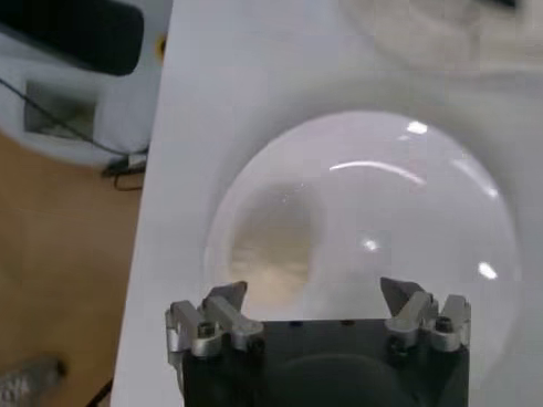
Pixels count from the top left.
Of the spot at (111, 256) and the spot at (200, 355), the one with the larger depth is the spot at (111, 256).
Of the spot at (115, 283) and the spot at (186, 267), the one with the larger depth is the spot at (115, 283).
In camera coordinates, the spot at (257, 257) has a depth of 37.4cm.
